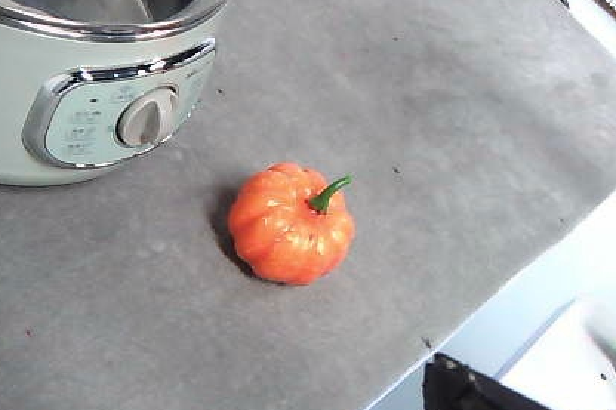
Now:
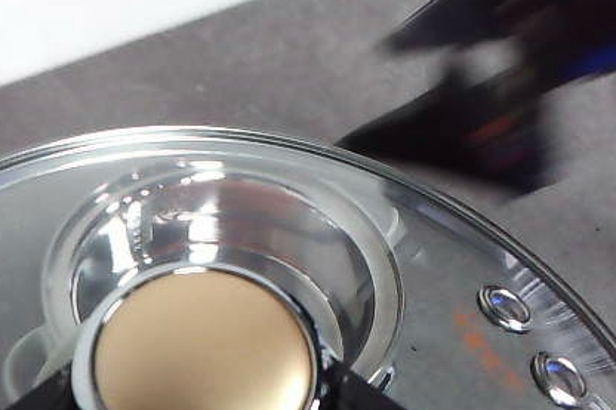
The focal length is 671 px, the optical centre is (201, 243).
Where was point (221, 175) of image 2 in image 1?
out of view
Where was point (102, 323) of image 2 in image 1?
out of view
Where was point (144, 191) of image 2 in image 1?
out of view
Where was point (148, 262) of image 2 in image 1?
out of view
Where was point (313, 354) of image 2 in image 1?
moved
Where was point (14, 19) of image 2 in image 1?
out of view
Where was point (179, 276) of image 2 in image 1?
out of view
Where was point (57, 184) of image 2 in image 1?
out of view
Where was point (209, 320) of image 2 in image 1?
out of view
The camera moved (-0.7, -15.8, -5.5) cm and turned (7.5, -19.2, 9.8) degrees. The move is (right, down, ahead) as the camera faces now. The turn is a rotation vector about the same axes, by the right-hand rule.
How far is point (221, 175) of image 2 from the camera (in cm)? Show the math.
In image 1: out of view, so can't triangulate
Estimated depth ≈ 20.1 cm
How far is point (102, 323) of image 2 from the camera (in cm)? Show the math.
In image 1: out of view, so can't triangulate
Estimated depth ≈ 11.3 cm
